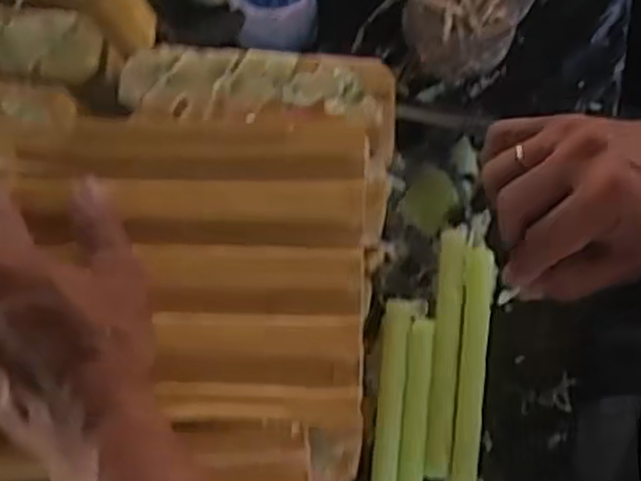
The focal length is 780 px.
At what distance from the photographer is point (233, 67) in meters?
0.484

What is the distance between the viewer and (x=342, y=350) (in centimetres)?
42.0

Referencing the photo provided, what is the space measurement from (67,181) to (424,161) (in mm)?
318

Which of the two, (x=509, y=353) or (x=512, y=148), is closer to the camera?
(x=512, y=148)

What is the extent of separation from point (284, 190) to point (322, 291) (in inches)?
2.39

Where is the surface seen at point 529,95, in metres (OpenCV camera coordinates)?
(0.184, -0.127, 0.674)

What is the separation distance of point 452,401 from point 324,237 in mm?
264

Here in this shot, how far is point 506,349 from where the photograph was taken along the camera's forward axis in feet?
2.096

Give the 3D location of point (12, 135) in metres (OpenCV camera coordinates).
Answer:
(-0.173, -0.059, 0.459)

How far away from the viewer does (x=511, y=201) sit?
407 millimetres

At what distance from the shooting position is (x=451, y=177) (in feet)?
2.157

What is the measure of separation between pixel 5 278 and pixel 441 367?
36.9 cm

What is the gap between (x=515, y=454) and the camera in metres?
0.628

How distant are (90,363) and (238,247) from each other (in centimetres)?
10.4

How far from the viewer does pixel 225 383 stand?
0.425 meters

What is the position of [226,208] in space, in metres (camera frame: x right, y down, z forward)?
(-0.051, -0.018, 0.440)

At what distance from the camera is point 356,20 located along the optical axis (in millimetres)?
713

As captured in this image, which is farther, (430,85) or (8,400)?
(430,85)

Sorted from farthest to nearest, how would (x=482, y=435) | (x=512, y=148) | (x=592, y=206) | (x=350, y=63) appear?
(x=482, y=435)
(x=350, y=63)
(x=512, y=148)
(x=592, y=206)

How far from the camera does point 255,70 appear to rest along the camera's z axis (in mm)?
478

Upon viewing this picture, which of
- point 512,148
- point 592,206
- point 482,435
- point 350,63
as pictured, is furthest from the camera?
point 482,435

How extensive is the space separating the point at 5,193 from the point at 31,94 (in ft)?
0.252

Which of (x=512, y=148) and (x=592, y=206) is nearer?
(x=592, y=206)
